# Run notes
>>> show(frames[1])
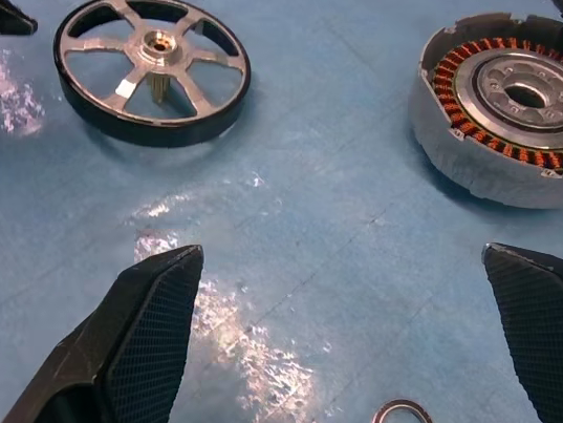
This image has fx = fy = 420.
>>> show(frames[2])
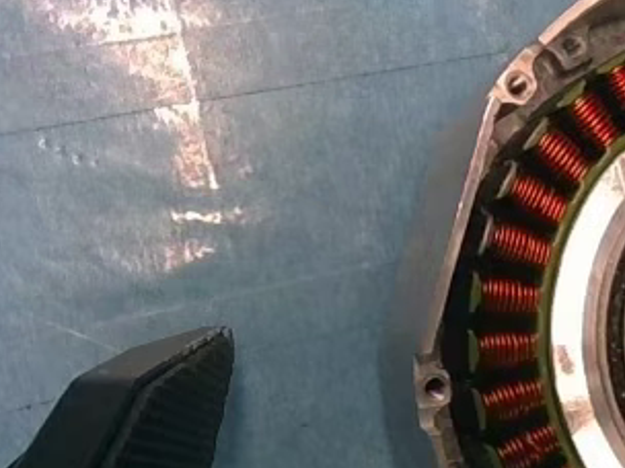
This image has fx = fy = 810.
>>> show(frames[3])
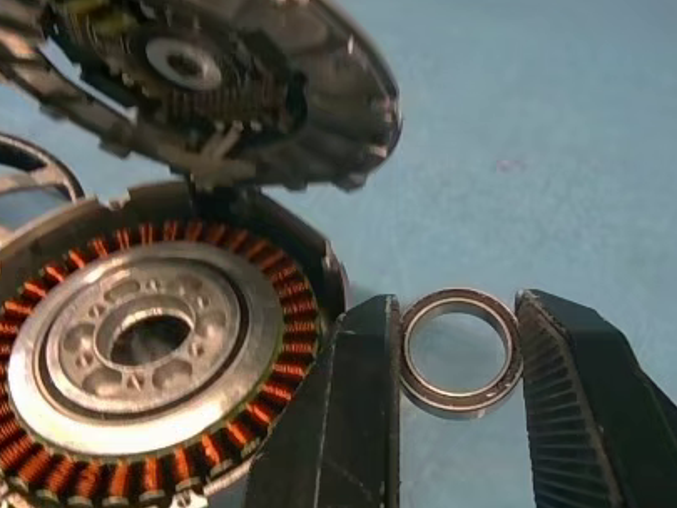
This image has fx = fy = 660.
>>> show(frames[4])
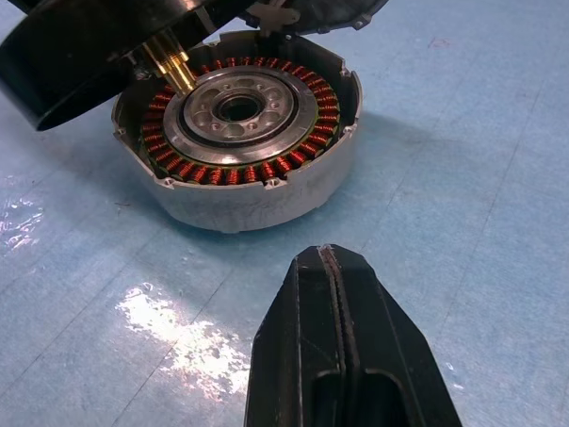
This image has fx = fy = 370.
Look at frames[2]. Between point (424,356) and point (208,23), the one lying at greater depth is point (208,23).
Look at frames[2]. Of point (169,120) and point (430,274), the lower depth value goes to point (430,274).
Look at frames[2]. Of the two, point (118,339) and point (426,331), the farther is point (118,339).
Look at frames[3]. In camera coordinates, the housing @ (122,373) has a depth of 0.15 metres.
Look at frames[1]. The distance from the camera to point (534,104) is 0.20 metres.
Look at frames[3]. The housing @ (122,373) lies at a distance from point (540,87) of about 0.20 metres.
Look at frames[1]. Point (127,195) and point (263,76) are 0.10 metres apart.
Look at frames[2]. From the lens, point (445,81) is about 0.13 metres away.
